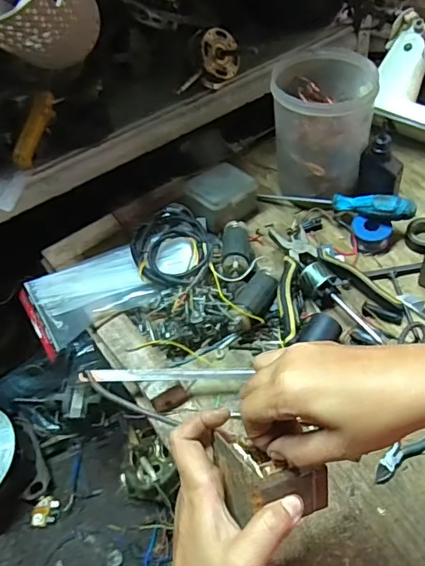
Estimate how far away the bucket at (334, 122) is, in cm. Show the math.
Opposite edges: (324, 49), (324, 199)
Physical span parallel to the image plane ≈ 21.4 cm
Span in the image = 199 − 49 = 150 px
Focal length ≈ 500 px
Distance = focal length × physical span / span in the image = 500 × 21.4 / 150 = 71.3 cm
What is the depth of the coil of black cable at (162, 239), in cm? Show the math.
Opposite edges: (141, 278), (205, 225)
Physical span parallel to the image plane ≈ 10.7 cm
Span in the image = √((205 − 141)² + (278 − 225)²) = 83 px
Distance = focal length × physical span / span in the image = 500 × 10.7 / 83 = 64.5 cm
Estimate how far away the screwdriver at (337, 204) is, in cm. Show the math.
Opposite edges: (258, 200), (416, 210)
Physical span parallel to the image plane ≈ 22.6 cm
Span in the image = √((416 − 258)² + (210 − 200)²) = 158 px
Distance = focal length × physical span / span in the image = 500 × 22.6 / 158 = 71.5 cm
